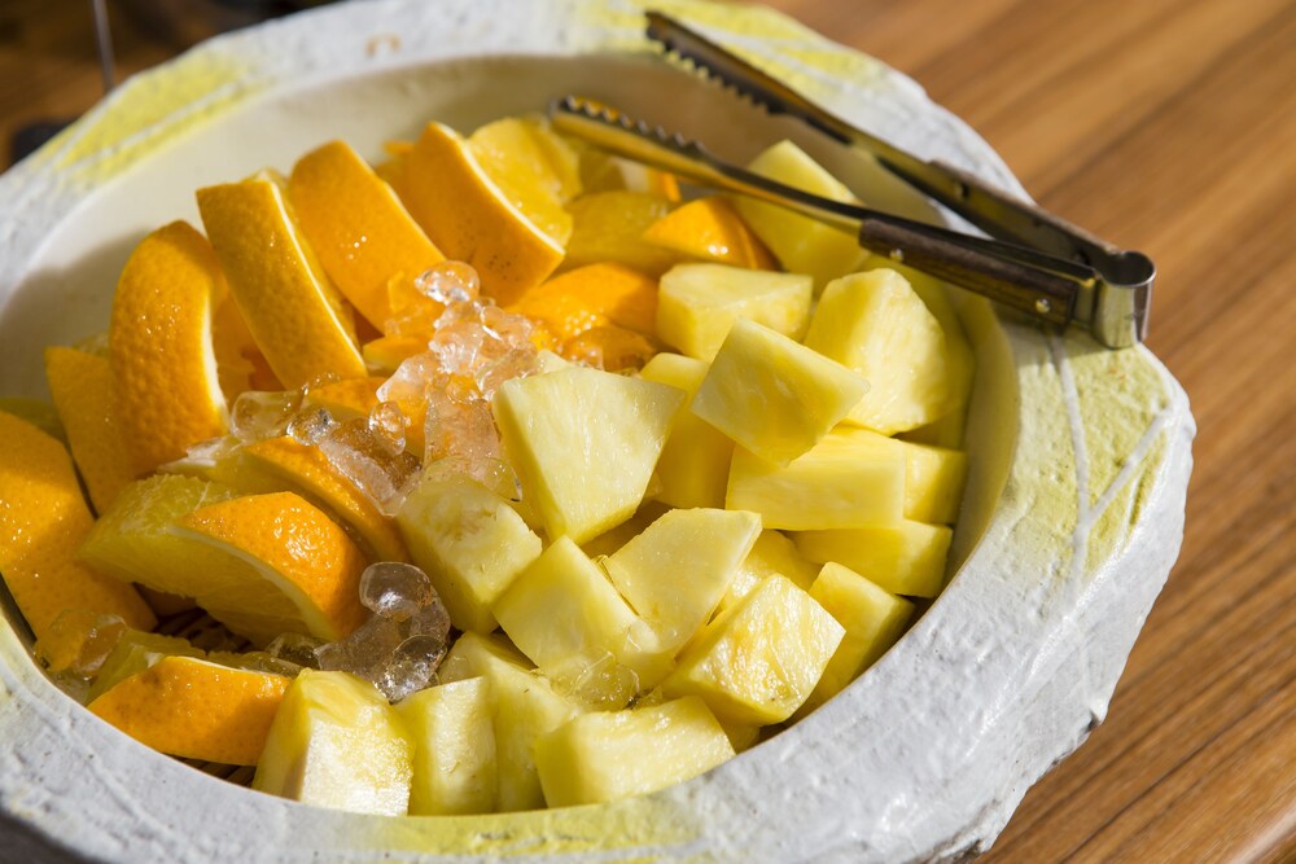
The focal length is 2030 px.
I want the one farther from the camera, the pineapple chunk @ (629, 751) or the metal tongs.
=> the metal tongs
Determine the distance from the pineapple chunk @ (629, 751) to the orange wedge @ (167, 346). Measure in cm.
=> 15.6 centimeters
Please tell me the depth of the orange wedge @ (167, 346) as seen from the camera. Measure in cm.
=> 49.1 centimeters
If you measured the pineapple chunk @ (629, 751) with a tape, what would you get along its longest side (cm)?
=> 3.9 centimeters
